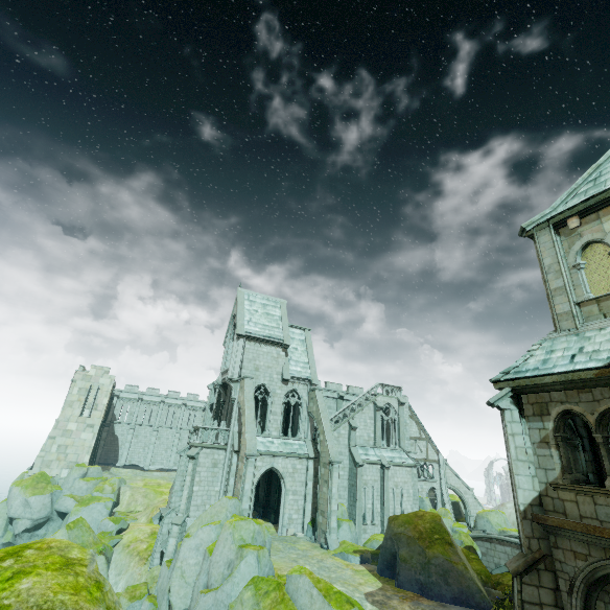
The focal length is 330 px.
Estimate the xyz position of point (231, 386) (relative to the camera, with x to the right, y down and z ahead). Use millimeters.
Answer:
(-6595, 7302, 29798)

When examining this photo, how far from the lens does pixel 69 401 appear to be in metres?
43.0

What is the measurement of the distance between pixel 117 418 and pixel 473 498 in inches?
2126

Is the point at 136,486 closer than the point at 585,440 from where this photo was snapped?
No

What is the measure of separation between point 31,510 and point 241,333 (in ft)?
98.9

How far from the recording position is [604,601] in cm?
795

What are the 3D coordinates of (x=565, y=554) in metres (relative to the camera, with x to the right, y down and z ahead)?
(6.40, 6.14, 8.52)

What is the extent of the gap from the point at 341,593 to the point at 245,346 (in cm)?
2054

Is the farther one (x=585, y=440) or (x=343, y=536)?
(x=343, y=536)

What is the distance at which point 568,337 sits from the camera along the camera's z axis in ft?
33.2

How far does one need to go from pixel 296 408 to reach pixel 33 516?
29980 mm

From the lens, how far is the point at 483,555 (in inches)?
1230

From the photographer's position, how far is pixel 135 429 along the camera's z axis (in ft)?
185

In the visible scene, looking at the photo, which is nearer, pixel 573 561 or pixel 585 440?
pixel 573 561

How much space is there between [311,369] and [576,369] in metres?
26.3

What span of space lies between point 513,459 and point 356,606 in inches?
386

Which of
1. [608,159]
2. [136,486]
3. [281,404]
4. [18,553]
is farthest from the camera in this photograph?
[136,486]

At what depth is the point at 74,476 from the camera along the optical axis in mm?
38609

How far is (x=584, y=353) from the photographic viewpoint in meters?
9.21

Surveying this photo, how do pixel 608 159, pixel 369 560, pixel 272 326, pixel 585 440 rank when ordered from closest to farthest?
pixel 585 440 < pixel 608 159 < pixel 369 560 < pixel 272 326

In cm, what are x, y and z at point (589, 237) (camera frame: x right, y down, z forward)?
(895, -211, 1060)

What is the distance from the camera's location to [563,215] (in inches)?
445

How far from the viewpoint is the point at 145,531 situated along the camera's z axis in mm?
29044
